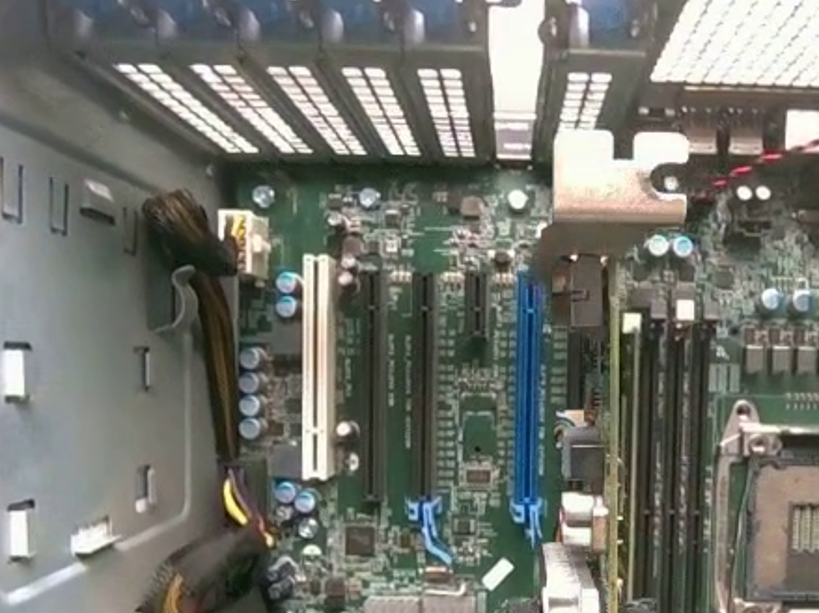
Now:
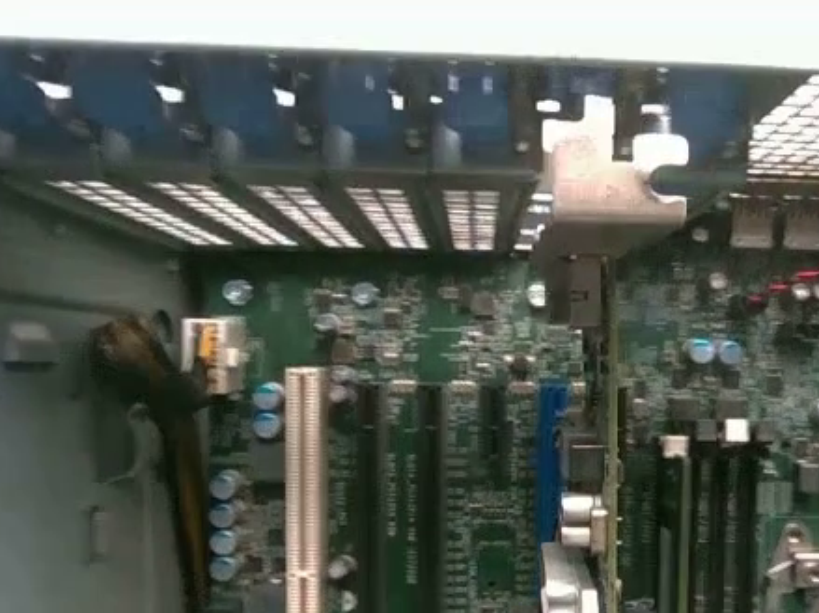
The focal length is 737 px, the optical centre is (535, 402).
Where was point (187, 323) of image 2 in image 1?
[221, 213]
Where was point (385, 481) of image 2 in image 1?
[385, 358]
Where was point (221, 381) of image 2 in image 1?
[248, 262]
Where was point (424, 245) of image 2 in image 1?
[418, 151]
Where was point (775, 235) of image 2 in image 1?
[719, 143]
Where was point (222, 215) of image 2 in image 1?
[249, 110]
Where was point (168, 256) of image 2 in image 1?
[206, 160]
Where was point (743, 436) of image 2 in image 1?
[692, 315]
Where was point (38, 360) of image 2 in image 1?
[105, 212]
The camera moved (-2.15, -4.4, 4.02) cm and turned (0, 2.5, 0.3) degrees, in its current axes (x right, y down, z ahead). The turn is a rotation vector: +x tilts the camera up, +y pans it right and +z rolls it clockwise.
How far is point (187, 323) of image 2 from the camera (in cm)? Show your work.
Match in image 1: (221, 213)
Lens distortion: small
Corrected for the turn = (221, 213) rotated by (0, -2.5, -0.3) degrees = (181, 211)
Disparity in y = 211 − 323 = -112 px
Pixels from centre = 211 − 402 = -191 px
Depth = (focal length × move down − pixels from centre × move ahead) / disparity = (737 × (-4.4) − (-191) × 4.02) / (-112) = (-3242.8 − (-767.82)) / (-112) = -2474.98 / (-112) = 22.1 cm
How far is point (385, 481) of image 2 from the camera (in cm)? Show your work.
Match in image 1: (385, 358)
Lens distortion: small
Corrected for the turn = (385, 358) rotated by (0, -2.5, -0.3) degrees = (351, 358)
Disparity in y = 358 − 481 = -123 px
Pixels from centre = 358 − 402 = -44 px
Depth = (focal length × move down − pixels from centre × move ahead) / disparity = (737 × (-4.4) − (-44) × 4.02) / (-123) = (-3242.8 − (-176.88)) / (-123) = -3065.92 / (-123) = 24.9 cm
